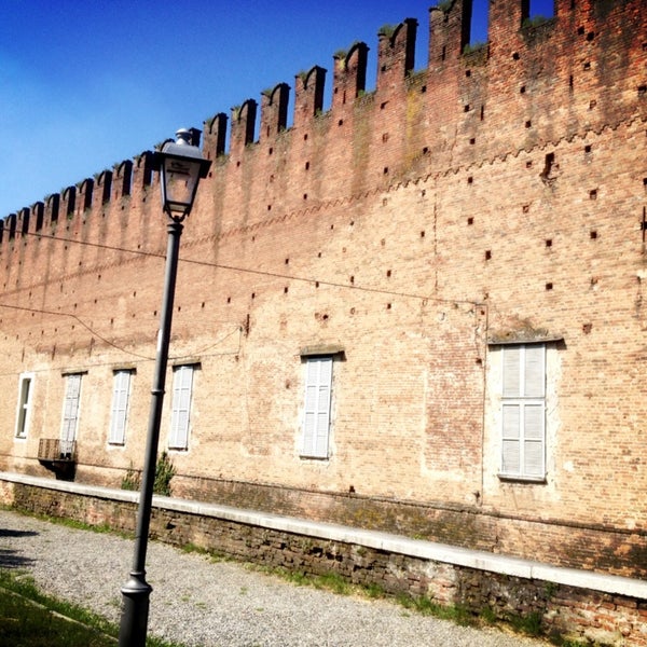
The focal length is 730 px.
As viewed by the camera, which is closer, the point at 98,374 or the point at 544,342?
the point at 544,342

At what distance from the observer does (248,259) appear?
1566cm

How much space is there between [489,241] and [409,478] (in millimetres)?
3975

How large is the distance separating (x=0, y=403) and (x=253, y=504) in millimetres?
12695

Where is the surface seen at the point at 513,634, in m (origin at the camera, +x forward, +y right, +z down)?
(8.05, 2.09, 3.41)

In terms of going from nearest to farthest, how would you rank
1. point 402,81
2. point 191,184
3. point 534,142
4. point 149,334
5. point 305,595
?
point 191,184 < point 305,595 < point 534,142 < point 402,81 < point 149,334

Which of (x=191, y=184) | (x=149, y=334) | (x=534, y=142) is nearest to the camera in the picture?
(x=191, y=184)

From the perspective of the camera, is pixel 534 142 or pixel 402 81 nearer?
pixel 534 142

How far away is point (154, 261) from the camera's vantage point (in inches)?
725

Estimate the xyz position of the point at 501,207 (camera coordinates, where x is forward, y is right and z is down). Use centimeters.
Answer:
(1152, 280, -182)

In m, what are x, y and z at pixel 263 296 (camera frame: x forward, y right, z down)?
(15.10, -1.23, -0.57)

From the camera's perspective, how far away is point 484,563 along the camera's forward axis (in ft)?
27.9

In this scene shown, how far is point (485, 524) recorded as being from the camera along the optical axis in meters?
10.6

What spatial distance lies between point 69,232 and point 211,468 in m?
10.1

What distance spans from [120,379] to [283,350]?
5.97 m

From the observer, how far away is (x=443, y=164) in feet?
41.0

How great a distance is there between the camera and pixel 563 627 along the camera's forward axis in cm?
772

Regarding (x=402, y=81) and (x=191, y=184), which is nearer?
(x=191, y=184)

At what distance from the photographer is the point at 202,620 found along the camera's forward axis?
8.24m

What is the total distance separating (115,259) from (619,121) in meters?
13.4

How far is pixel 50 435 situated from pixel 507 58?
15686 mm

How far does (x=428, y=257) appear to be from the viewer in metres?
12.3

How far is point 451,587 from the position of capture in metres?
8.81
